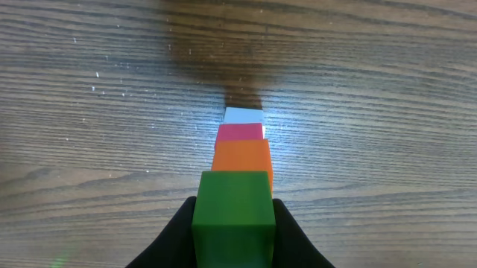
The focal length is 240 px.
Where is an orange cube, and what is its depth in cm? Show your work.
Position in the image: (242, 155)
Endpoints: (212, 164), (271, 164)
Size in the image = 271 - 212 = 59 px
Actual size ≈ 2.6 cm
Depth = focal length × actual size / size in the image = 240 × 2.6 / 59 = 10.6 cm
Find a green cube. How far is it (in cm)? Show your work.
Position in the image: (234, 215)
Endpoints: (193, 219), (274, 219)
Size in the image = 274 - 193 = 81 px
Actual size ≈ 2.5 cm
Depth = focal length × actual size / size in the image = 240 × 2.5 / 81 = 7.4 cm
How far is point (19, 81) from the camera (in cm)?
16.5
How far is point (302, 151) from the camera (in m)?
0.184
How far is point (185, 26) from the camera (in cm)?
14.7
